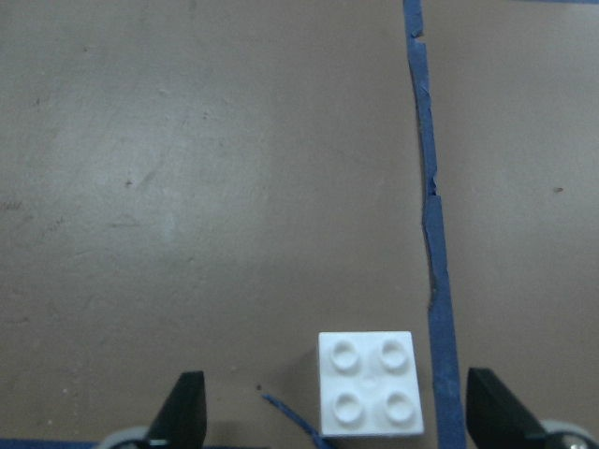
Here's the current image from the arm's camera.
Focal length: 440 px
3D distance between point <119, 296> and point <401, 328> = 11.2 cm
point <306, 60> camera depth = 22.3 cm
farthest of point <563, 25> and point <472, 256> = Point <563, 25>
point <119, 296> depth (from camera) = 17.2 cm
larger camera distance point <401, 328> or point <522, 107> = Point <522, 107>
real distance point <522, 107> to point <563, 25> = 6.7 cm
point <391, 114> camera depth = 21.1 cm
